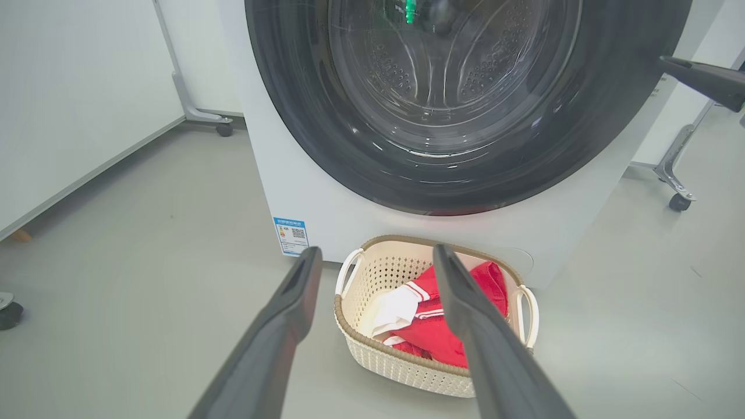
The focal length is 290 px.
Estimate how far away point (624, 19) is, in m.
0.28
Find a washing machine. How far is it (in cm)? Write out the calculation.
Location: (449, 125)
Edge pixels: (251, 144), (639, 144)
Apparent size = 639 - 251 = 388 px
Physical size ≈ 55.6 cm
Depth = focal length × physical size / apparent size = 290 × 55.6 / 388 = 41.6 cm
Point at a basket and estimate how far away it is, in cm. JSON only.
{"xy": [391, 259], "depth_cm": 52.1}
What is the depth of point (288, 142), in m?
0.45
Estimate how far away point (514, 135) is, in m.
0.37
